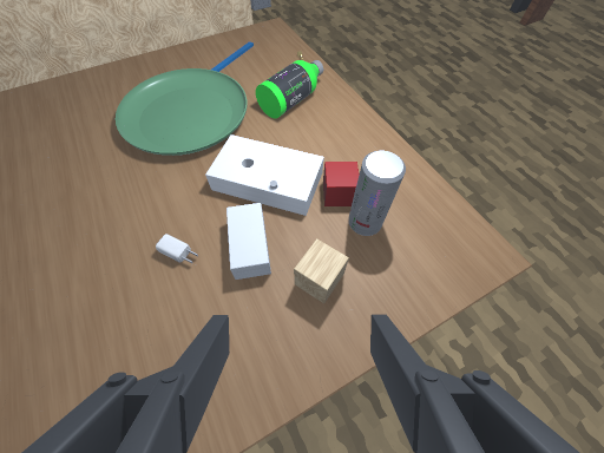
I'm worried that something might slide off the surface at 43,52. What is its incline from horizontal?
about 90 deg

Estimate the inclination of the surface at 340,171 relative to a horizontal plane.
about 0 deg

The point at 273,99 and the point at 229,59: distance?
about 23.2cm

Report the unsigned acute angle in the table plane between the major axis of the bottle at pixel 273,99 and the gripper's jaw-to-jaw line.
about 49 deg

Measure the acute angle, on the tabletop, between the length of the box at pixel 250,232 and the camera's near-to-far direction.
about 11 deg

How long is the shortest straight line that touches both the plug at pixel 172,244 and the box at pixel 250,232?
about 5.0cm

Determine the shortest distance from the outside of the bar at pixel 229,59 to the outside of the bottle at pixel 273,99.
about 15.8cm

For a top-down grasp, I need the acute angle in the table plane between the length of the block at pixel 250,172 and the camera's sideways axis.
about 18 deg

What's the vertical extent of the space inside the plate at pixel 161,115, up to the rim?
about 2.3cm

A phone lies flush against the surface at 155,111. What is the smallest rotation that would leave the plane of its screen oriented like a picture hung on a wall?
about 90 deg

